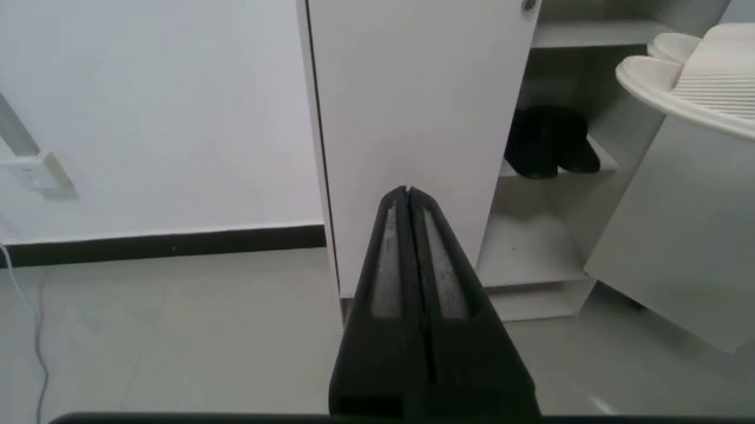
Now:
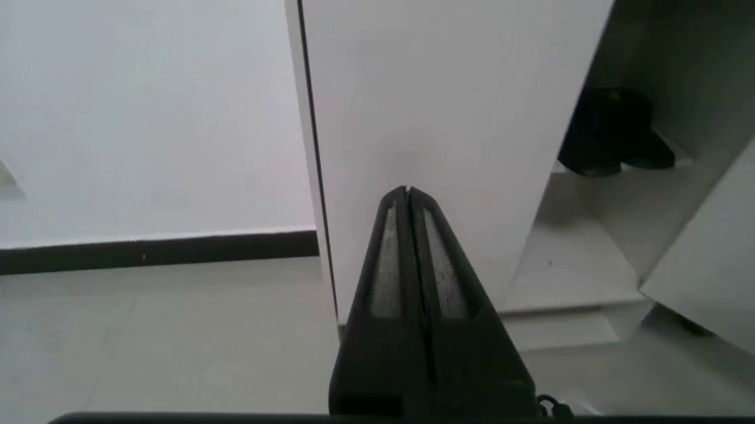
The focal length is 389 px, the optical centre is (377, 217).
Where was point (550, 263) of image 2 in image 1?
[513, 249]
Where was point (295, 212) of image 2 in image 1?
[303, 209]
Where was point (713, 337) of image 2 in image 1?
[647, 310]
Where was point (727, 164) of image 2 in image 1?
[635, 169]
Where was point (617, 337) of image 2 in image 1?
[567, 311]
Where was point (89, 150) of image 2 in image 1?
[135, 158]
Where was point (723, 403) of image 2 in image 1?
[651, 360]
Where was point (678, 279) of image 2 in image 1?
[609, 259]
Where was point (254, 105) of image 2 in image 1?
[272, 122]
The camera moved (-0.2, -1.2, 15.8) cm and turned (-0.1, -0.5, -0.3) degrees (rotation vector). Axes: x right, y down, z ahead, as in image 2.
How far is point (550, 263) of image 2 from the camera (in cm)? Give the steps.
In image 1: (513, 249)
Lens distortion: small
Without the rotation = (513, 249) rotated by (0.1, 0.5, 0.3) degrees = (517, 249)
Shift in x = 517 - 550 = -33 px
Pixels from centre = 517 - 377 = 140 px
Depth = (focal length * move right - pixels from centre * move ahead) / shift = (389 * (-0.2) - 140 * 15.8) / (-33) = (-77.8 - 2212) / (-33) = -2289.8 / (-33) = 69.4 cm
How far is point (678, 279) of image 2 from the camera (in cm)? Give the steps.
In image 1: (609, 259)
Lens distortion: small
Without the rotation = (609, 259) rotated by (0.1, 0.5, 0.3) degrees = (613, 260)
Shift in x = 613 - 678 = -65 px
Pixels from centre = 613 - 377 = 236 px
Depth = (focal length * move right - pixels from centre * move ahead) / shift = (389 * (-0.2) - 236 * 15.8) / (-65) = (-77.8 - 3728.8) / (-65) = -3806.6 / (-65) = 58.6 cm
